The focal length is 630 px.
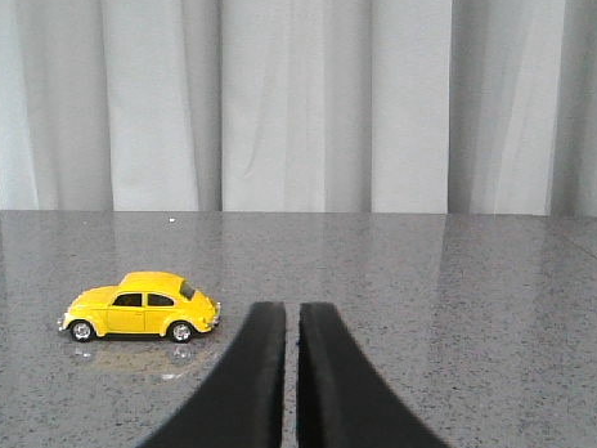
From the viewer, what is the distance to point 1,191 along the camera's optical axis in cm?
74.9

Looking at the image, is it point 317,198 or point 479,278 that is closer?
point 479,278

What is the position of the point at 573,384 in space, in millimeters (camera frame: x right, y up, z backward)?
(174, -101, -412)

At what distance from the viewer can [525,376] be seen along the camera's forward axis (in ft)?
1.376

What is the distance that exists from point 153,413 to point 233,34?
461 mm

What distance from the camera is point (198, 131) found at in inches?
29.44

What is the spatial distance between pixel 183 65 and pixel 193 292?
345 millimetres

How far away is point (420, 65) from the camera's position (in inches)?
28.40

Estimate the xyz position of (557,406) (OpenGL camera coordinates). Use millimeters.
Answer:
(154, -108, -387)

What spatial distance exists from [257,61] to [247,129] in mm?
79

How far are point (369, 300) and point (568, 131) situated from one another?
16.31 inches

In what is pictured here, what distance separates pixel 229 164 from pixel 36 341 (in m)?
0.354

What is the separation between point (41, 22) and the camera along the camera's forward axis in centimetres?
70.5

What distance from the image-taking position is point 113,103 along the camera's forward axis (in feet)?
2.374

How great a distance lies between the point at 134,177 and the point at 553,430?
21.39 inches

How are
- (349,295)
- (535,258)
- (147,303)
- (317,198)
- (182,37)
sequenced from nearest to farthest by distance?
(147,303)
(349,295)
(535,258)
(182,37)
(317,198)

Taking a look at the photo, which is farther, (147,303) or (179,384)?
(147,303)

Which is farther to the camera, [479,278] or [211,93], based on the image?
[211,93]

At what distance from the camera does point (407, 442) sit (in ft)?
0.238

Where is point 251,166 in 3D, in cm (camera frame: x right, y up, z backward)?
(-5.6, 6.8, -74.9)

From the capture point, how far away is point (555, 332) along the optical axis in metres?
0.484

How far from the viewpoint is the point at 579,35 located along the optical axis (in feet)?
2.448

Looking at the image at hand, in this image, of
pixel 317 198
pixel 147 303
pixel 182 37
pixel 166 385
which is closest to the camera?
pixel 166 385
